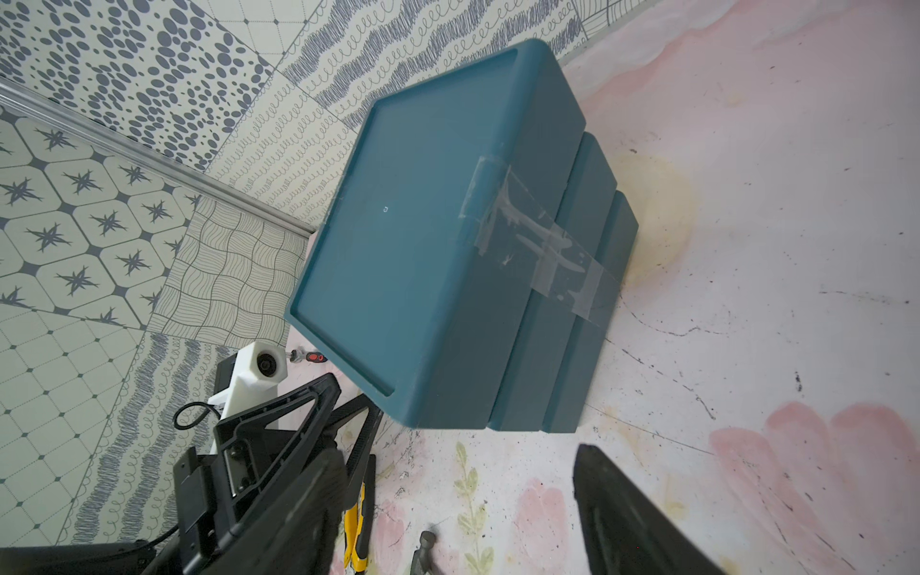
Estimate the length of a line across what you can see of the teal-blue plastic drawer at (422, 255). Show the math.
True size ≈ 19.6 cm
Edge pixels: (375, 402), (488, 57)
Size in the image = √((488 - 375)² + (402 - 57)²) = 363 px
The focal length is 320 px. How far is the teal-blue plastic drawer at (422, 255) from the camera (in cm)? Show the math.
Depth = focal length × true size / size in the image = 320 × 19.6 / 363 = 17.3 cm
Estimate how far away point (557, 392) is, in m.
0.26
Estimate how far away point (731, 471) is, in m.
0.23
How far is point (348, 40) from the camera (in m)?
0.49
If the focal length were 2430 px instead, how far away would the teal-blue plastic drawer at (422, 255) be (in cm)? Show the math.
Depth = focal length × true size / size in the image = 2430 × 19.6 / 363 = 131.2 cm
